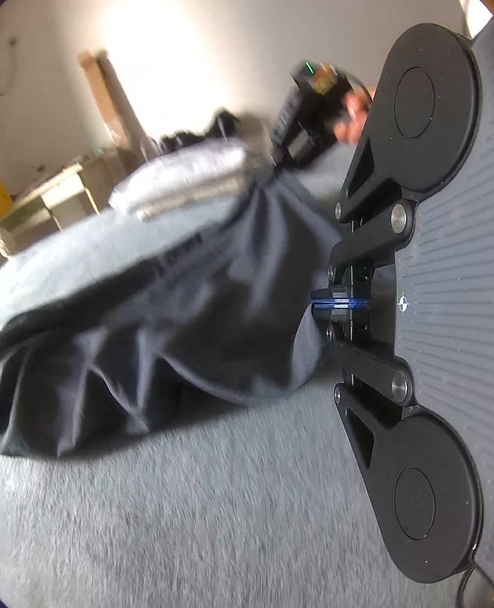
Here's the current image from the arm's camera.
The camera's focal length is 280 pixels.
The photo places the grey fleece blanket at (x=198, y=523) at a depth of 11.9 cm.
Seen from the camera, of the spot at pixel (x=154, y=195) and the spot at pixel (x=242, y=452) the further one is the spot at pixel (x=154, y=195).
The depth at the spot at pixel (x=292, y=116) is 27.4 cm.
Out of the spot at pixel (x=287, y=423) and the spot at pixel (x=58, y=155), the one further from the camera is the spot at pixel (x=58, y=155).
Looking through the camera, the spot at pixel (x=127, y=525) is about 11.9 cm away.
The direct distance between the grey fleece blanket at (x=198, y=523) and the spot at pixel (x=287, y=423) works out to 8.3 cm.
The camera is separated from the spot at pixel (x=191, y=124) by 125.4 cm.
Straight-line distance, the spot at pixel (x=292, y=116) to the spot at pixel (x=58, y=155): 170.1 cm.
